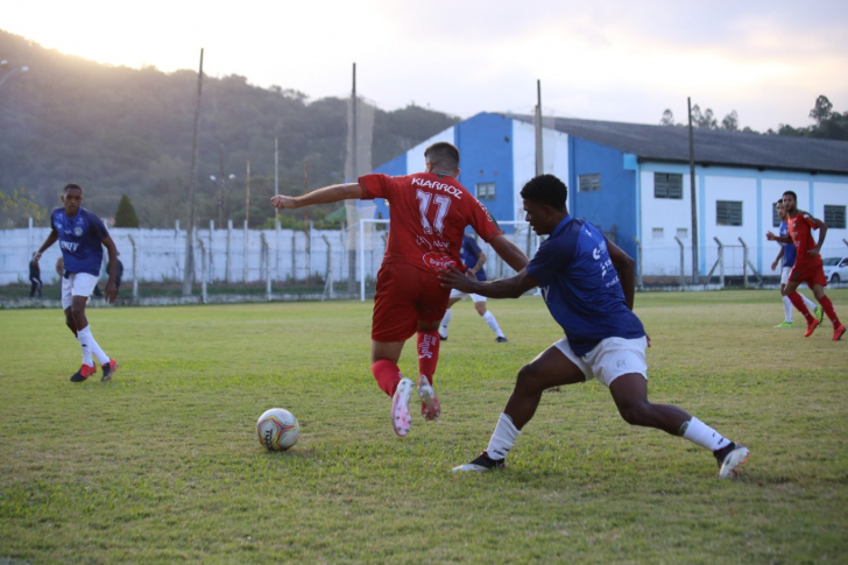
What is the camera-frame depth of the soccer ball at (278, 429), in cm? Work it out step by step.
Edges: (255, 429), (299, 429)
Real size across the line of sight ≈ 29.1 cm
Size in the image = 299 - 255 = 44 px
Focal length ≈ 790 px
Depth = focal length · real size / size in the image = 790 · 29.1 / 44 = 522.5 cm
